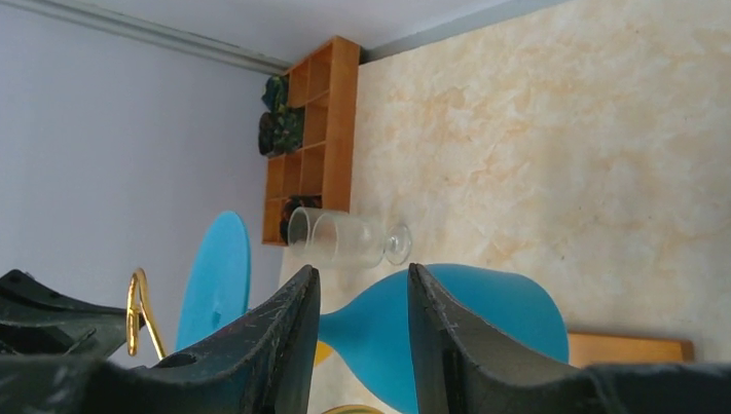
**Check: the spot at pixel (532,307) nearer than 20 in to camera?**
yes

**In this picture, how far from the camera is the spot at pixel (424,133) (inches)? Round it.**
23 in

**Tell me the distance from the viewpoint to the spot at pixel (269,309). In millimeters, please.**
101 mm

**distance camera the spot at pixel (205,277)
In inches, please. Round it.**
7 in

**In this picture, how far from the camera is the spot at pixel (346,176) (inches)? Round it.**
28 in

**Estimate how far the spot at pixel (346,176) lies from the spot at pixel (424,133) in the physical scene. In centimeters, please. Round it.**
18 cm

